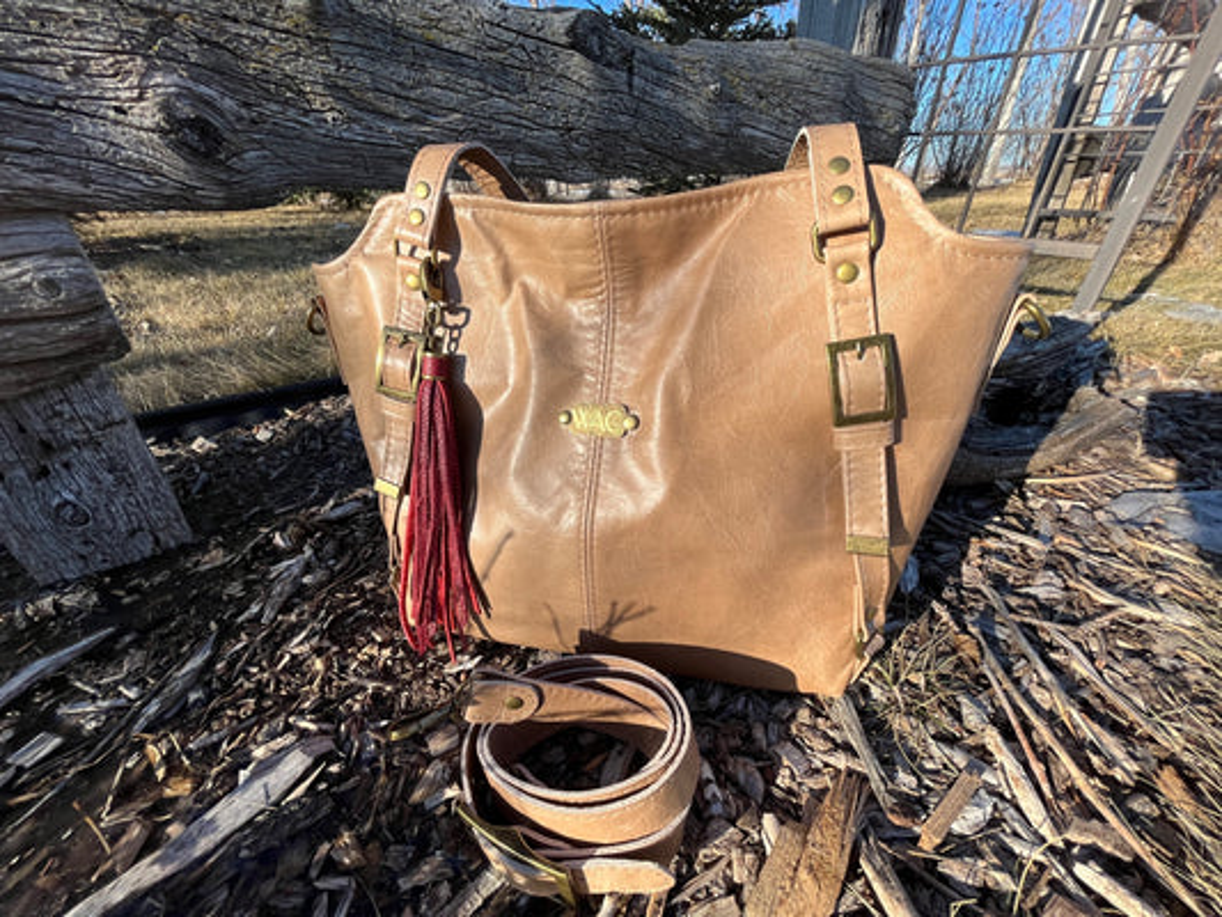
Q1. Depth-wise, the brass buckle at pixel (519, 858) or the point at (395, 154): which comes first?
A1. the brass buckle at pixel (519, 858)

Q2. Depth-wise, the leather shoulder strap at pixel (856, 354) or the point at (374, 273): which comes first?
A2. the leather shoulder strap at pixel (856, 354)

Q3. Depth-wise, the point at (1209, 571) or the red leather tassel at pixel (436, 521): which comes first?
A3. the red leather tassel at pixel (436, 521)

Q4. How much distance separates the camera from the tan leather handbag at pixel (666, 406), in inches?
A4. 14.1 in

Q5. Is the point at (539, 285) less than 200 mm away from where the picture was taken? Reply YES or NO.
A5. NO

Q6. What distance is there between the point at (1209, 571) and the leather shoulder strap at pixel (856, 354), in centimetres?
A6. 34.2 cm

